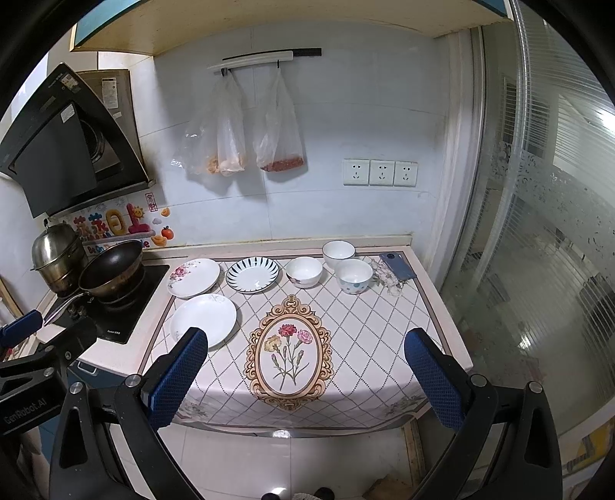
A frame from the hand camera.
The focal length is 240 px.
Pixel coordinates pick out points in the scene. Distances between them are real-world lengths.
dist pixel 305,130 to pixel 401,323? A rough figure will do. About 64 centimeters.
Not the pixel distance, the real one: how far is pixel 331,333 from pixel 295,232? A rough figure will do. About 43 centimeters.
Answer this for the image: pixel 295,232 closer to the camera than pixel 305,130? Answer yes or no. No.
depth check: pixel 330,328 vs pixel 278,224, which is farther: Pixel 278,224.
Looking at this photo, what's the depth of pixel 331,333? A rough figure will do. About 60 centimeters.
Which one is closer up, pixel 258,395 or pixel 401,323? Pixel 258,395.
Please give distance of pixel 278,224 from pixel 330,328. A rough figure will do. About 43 centimeters.
